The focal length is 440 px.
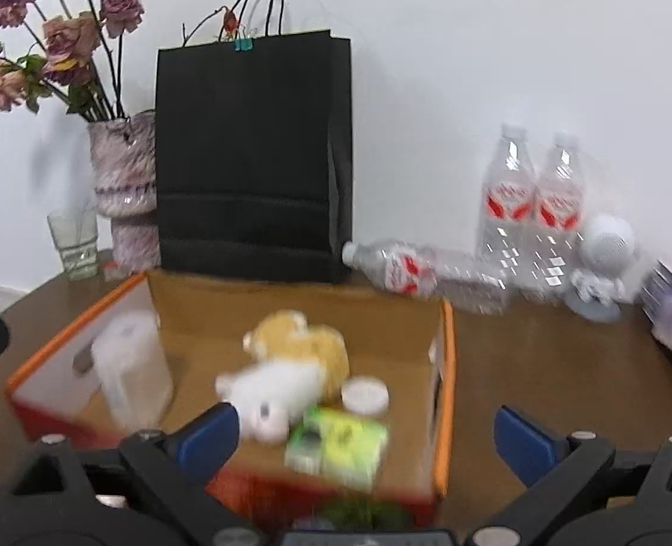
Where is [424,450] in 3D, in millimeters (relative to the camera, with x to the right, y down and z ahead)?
(67, 136, 315)

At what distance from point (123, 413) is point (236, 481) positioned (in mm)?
155

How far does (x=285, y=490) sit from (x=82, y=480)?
176 millimetres

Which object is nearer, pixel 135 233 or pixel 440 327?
pixel 440 327

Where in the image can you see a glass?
(76, 243)

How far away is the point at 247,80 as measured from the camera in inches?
19.57

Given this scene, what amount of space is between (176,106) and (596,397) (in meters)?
0.60

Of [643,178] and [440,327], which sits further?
[643,178]

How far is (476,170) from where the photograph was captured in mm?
566

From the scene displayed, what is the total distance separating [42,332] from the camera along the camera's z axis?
491 mm

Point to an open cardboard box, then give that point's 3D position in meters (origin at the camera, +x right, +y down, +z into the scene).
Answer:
(446, 369), at (0.079, 0.069, 0.307)

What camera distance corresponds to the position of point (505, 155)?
51.8cm

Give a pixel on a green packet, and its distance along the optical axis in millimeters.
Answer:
(341, 440), 306 millimeters

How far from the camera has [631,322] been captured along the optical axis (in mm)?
504

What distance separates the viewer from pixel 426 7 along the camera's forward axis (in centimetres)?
49.8

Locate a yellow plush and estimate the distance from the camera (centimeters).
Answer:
[301,346], 36.0 centimeters

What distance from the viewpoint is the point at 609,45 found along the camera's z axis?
0.44m

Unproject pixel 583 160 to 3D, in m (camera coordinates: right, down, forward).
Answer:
(0.326, -0.157, 0.513)

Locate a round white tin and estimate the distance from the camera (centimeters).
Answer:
(364,394), 37.3 centimeters

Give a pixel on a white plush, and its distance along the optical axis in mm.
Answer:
[272,388], 330 mm

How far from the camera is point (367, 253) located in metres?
0.59

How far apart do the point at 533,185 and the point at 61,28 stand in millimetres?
628

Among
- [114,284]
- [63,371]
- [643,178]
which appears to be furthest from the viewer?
[114,284]
